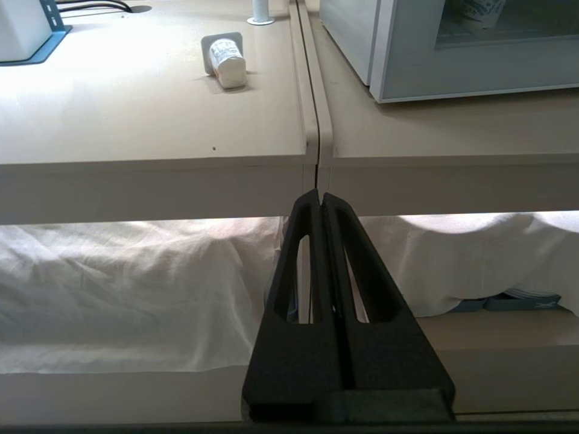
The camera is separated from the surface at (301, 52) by 65 centimeters.
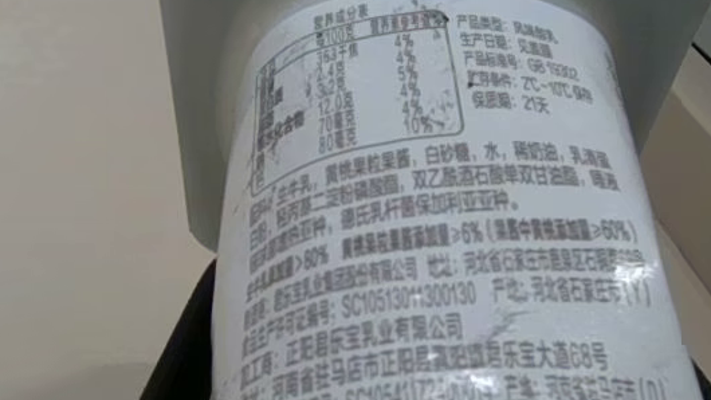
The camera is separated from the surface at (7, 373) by 13 centimeters.
